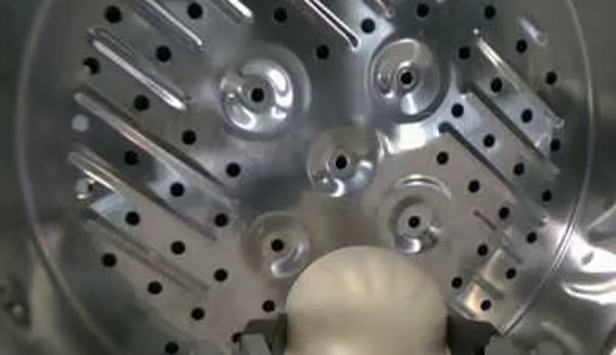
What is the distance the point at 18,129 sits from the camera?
20.9 cm

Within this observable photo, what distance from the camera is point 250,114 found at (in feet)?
0.80

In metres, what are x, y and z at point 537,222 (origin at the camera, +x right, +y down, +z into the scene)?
(0.125, 0.024, 0.272)

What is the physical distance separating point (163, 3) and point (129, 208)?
0.09m

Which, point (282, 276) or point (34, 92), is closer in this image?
point (34, 92)

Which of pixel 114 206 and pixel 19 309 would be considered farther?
pixel 114 206

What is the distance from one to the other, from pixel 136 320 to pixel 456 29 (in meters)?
0.20

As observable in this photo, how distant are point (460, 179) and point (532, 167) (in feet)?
0.14

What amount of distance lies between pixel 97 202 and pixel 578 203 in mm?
242

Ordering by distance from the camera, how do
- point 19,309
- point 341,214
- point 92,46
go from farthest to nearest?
point 341,214
point 92,46
point 19,309

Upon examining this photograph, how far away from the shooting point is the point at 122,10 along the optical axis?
226 mm

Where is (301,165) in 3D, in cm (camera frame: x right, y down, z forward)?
(-0.3, -0.5, 25.1)

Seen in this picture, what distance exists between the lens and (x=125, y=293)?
0.24 meters

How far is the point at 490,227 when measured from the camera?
27.0cm

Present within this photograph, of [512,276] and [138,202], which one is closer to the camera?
[138,202]

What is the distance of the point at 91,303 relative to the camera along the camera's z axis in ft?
0.76

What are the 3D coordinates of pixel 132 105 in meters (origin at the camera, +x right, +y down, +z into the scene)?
(-0.077, -0.031, 0.235)

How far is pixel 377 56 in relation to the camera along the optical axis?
0.808ft

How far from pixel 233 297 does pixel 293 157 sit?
7.8 centimetres

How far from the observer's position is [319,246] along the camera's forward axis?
258mm

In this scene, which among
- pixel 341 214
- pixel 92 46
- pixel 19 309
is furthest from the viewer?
pixel 341 214

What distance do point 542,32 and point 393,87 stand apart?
0.268 ft

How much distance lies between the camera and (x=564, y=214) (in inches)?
10.70
